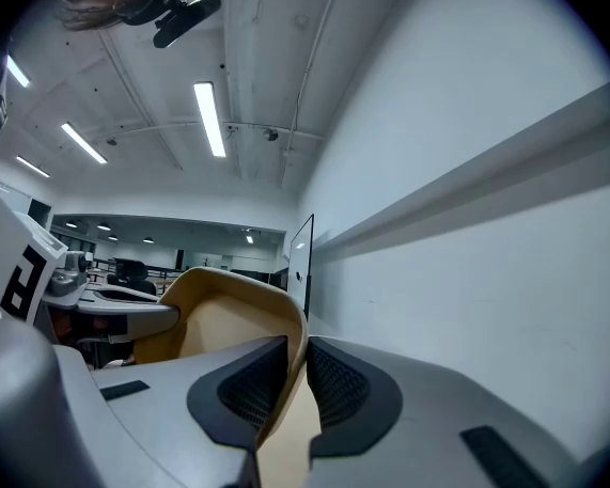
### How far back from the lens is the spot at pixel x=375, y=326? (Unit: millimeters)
Roughly 904 mm

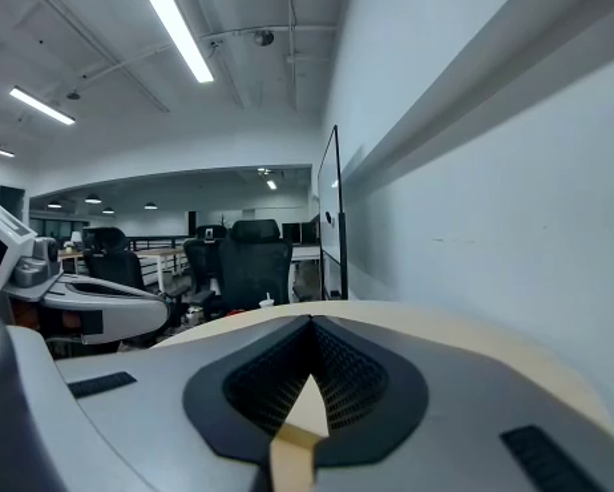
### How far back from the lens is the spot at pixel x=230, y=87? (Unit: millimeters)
Roughly 2358 mm

